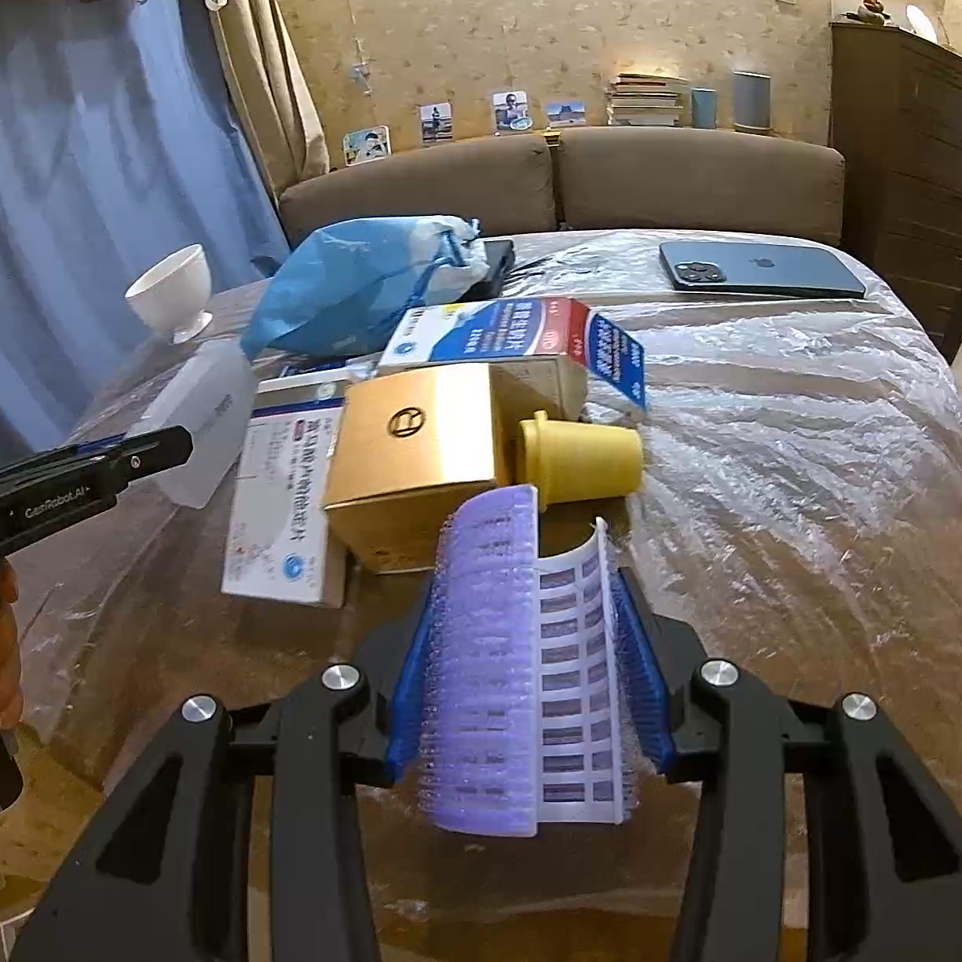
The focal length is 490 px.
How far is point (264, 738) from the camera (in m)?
0.063
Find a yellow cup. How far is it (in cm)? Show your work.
Position in the image: (582, 456)
Edges: (517, 460), (643, 460)
Span in pixels = 643 - 517 = 126 px
Actual span ≈ 4.4 cm
Depth = focal length * actual span / span in pixels = 490 * 4.4 / 126 = 17.1 cm
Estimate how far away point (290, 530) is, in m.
0.155
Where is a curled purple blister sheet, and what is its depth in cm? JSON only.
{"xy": [491, 649], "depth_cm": 9.9}
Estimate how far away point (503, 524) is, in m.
0.118
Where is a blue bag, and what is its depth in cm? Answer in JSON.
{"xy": [350, 287], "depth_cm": 22.2}
